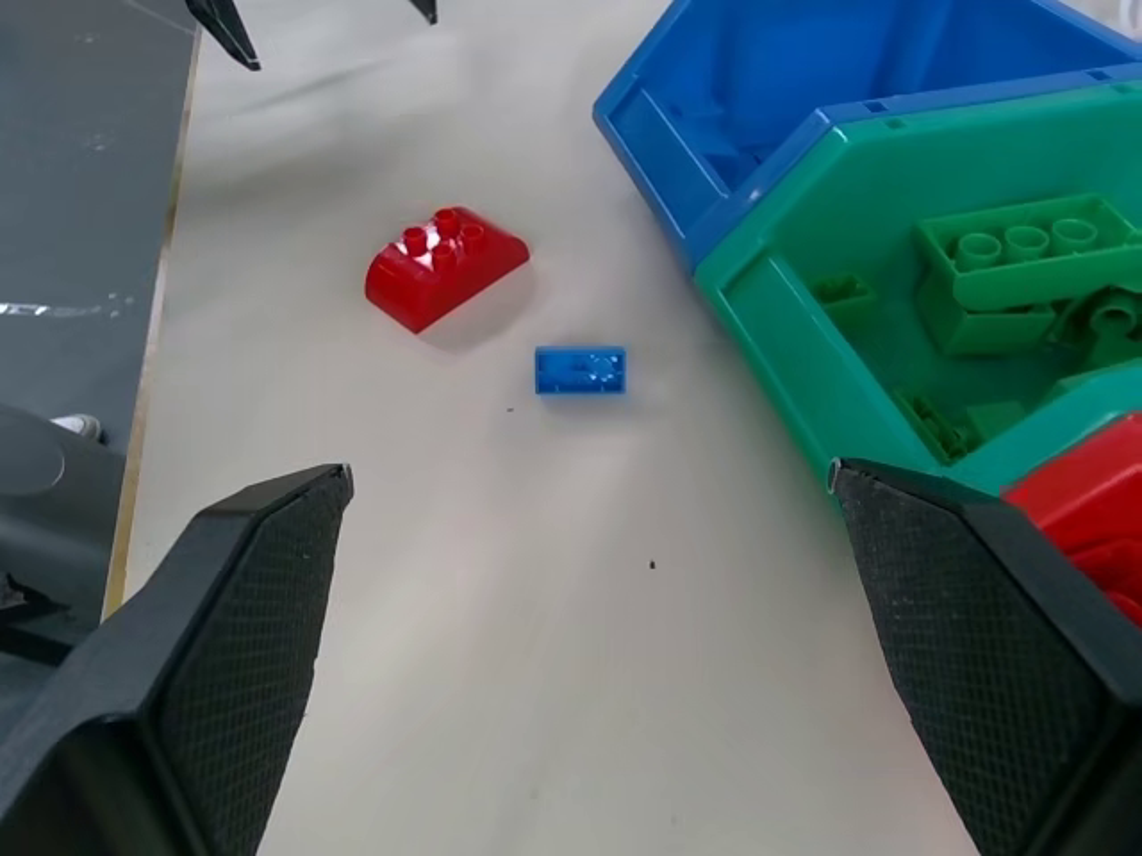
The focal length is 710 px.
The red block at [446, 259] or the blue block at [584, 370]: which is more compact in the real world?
the blue block

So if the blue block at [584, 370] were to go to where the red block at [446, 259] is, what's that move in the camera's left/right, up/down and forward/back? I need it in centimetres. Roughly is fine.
left 5 cm, up 4 cm, forward 2 cm

